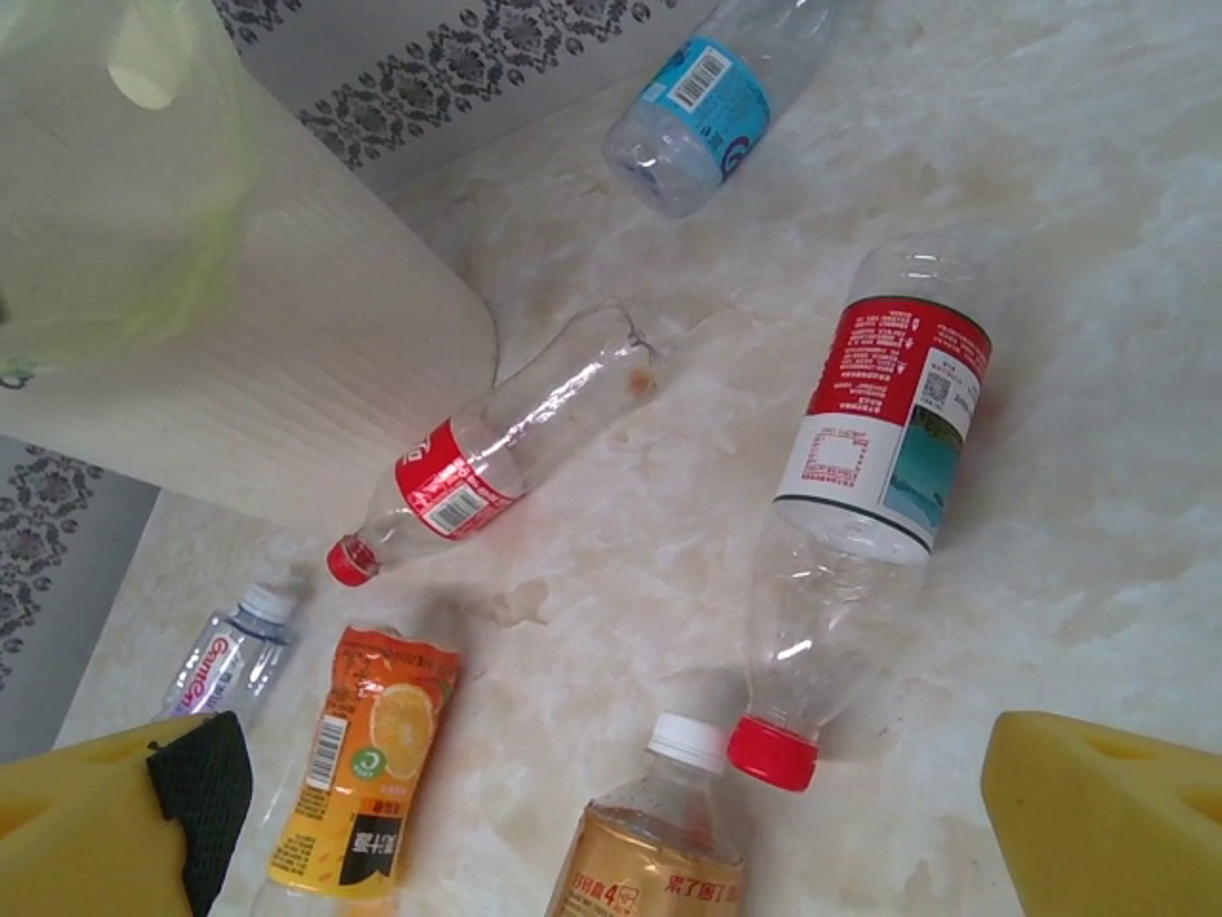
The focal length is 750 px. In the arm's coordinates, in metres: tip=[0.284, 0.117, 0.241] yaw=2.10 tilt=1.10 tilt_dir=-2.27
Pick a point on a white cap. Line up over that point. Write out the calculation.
White cap: pixel (680, 736)
Spot straight below the gripper: (981, 857)
Error right in the image ≈ -0.090 m
Error up in the image ≈ 0.044 m
Image right, in the arm's axes = (cos(yaw), sin(yaw)) = (cos(2.10), sin(2.10)) = (-0.505, 0.863)
Image up, in the arm's axes = (-sin(yaw), cos(yaw)) = (-0.863, -0.505)
Move = error right × image right + error up × image up = -0.090 × (-0.505, 0.863) + 0.044 × (-0.863, -0.505) = (0.007, -0.100) m
New position = tip + move = (0.284, 0.117) + (0.007, -0.100) = (0.291, 0.017) m
Distance to move = √(0.007² + (-0.100)²) = 0.100 m
Lined up before the move (within 0.02 m)? 0.100 ≥ 0.02, so no
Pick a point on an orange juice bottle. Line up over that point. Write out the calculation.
Orange juice bottle: pixel (333, 864)
Spot straight below the gripper: (981, 857)
Error right in the image ≈ -0.273 m
Error up in the image ≈ 0.006 m
Image right, in the arm's axes = (cos(yaw), sin(yaw)) = (cos(2.10), sin(2.10)) = (-0.505, 0.863)
Image up, in the arm's axes = (-sin(yaw), cos(yaw)) = (-0.863, -0.505)
Move = error right × image right + error up × image up = -0.273 × (-0.505, 0.863) + 0.006 × (-0.863, -0.505) = (0.133, -0.239) m
New position = tip + move = (0.284, 0.117) + (0.133, -0.239) = (0.417, -0.122) m
Distance to move = √(0.133² + (-0.239)²) = 0.274 m
Lined up before the move (within 0.02 m)? 0.274 ≥ 0.02, so no
